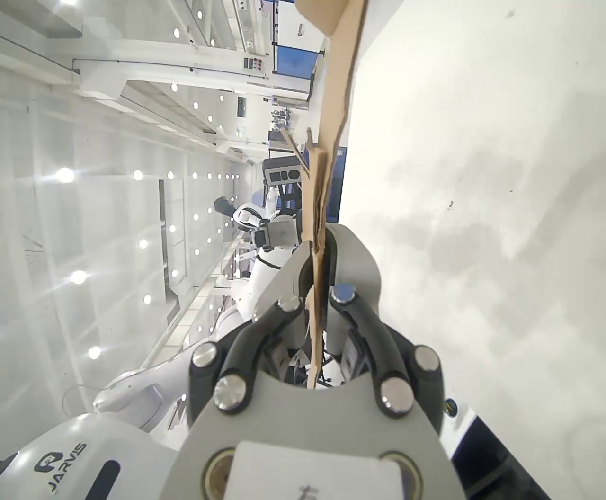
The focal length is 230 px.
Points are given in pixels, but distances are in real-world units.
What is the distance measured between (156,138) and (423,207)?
622.7cm

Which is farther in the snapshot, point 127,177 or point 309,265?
point 127,177

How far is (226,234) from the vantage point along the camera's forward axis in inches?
276.74

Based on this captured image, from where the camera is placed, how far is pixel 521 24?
0.21 m

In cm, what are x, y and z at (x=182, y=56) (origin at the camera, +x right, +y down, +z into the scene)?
(-235.6, -319.7, 375.4)

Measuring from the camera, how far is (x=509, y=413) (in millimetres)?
195

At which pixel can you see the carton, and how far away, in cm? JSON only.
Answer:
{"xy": [331, 118], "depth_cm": 8.7}

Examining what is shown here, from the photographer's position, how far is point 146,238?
453.7 centimetres

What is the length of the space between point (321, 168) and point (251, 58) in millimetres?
5794

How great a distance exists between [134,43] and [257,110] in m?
3.40

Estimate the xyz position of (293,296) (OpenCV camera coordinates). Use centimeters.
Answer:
(-0.8, 2.3, 8.7)

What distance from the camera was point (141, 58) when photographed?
3433 mm

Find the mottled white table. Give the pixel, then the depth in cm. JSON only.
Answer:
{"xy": [474, 188], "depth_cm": 25.7}

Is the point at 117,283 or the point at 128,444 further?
the point at 117,283

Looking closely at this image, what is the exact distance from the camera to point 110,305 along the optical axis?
3.64 meters

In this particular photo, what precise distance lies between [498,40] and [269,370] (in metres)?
0.37

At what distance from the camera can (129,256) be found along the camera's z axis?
13.474 feet

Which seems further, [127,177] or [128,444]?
[127,177]

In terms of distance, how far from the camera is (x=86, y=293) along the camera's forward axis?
3.24m
